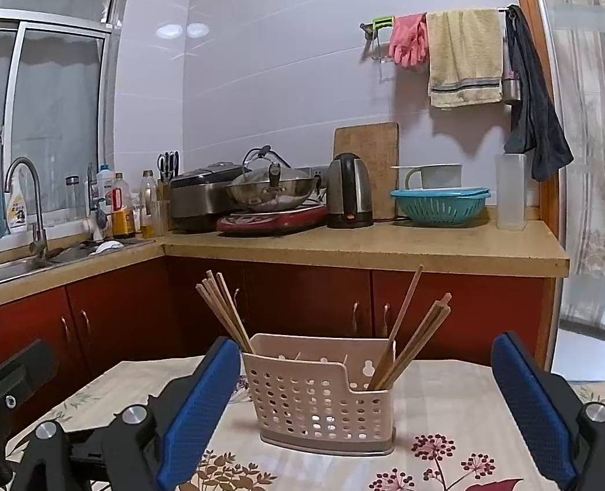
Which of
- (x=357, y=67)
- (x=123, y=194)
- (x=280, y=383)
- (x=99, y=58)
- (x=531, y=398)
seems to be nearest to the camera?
(x=531, y=398)

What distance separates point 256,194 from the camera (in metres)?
1.11

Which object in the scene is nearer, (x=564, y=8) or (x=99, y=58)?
(x=564, y=8)

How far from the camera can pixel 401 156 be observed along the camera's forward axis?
3.994 feet

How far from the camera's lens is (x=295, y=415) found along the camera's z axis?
1.342 feet

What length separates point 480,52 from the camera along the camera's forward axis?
918mm

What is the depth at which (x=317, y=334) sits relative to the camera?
2.826ft

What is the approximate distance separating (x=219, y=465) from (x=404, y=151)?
1136mm

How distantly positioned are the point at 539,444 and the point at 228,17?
1995mm

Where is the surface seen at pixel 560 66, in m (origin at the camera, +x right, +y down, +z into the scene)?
(0.971, -0.720, 0.981)

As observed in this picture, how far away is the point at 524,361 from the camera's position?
0.279ft

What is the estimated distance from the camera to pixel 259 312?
37.34 inches

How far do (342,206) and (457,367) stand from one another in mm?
614

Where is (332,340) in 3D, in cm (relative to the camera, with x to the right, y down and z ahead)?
(3.6, 12.0, 43.6)

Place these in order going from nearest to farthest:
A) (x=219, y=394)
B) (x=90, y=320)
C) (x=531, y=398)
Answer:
(x=531, y=398) < (x=219, y=394) < (x=90, y=320)

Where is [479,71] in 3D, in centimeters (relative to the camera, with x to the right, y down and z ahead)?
(54.6, -56.8, 93.8)

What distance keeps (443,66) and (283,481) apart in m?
1.19

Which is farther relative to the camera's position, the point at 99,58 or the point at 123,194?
the point at 99,58

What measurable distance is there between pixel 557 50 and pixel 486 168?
2.107 feet

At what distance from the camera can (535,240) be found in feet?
2.26

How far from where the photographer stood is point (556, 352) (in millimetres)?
1159

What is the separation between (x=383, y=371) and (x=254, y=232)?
0.71 metres
